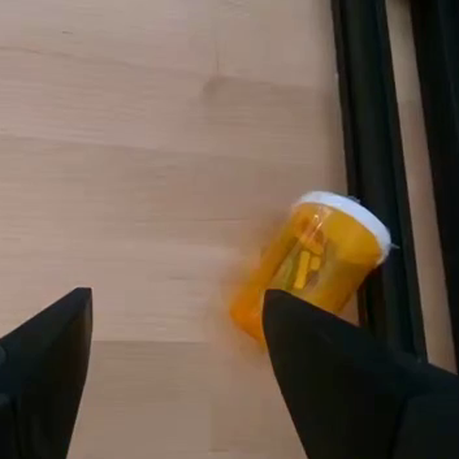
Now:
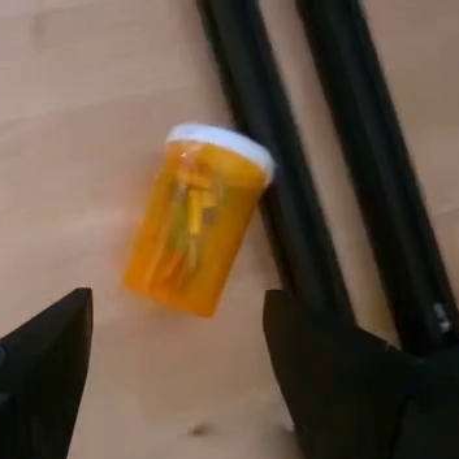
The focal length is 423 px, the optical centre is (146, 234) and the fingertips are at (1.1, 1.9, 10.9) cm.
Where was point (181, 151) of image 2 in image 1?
[311, 211]
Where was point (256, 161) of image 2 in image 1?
[375, 234]
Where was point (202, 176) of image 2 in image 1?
[316, 241]
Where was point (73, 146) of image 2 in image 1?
[212, 187]
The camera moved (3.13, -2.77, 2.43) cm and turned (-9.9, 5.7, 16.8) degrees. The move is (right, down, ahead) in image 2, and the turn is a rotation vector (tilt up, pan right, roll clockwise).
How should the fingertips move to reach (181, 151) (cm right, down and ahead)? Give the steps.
In image 1: (311, 211)
Lens distortion: small
Without the rotation = (311, 211) rotated by (9.9, -5.7, -16.8) degrees = (245, 98)
Shift in x = 245 - 181 = 64 px
Pixels from centre = 245 - 146 = 99 px
Depth = (focal length * move right - pixels from centre * move ahead) / shift = (423 * 3.13 - 99 * 2.43) / 64 = (1323.99 - 240.57) / 64 = 1083.42 / 64 = 16.9 cm
Right of the camera = (x - centre x) * depth / focal length = (181 - 146) * 16.9 / 423 = 1.4 cm
Down from the camera = (y - centre y) * depth / focal length = (151 - 234) * 16.9 / 423 = -3.3 cm
Offset = (right, down, depth) - fingertips = (1.4, -3.3, 16.9) - (1.1, 1.9, 10.9) = (0.3, -5.2, 6.0) cm
Would the fingertips close on that exact spot? no
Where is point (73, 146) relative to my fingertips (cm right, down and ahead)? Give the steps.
In image 1: (212, 187)
Lens distortion: small
Without the rotation = (212, 187) rotated by (9.9, -5.7, -16.8) degrees = (144, 101)
Shift in x = 144 - 73 = 71 px
Pixels from centre = 144 - 146 = -2 px
Depth = (focal length * move right - pixels from centre * move ahead) / shift = (423 * 3.13 - (-2) * 2.43) / 71 = (1323.99 - (-4.86)) / 71 = 1328.85 / 71 = 18.7 cm
Right of the camera = (x - centre x) * depth / focal length = (73 - 146) * 18.7 / 423 = -3.2 cm
Down from the camera = (y - centre y) * depth / focal length = (146 - 234) * 18.7 / 423 = -3.9 cm
Offset = (right, down, depth) - fingertips = (-3.2, -3.9, 18.7) - (1.1, 1.9, 10.9) = (-4.3, -5.8, 7.8) cm
Would the fingertips close on that exact spot? no
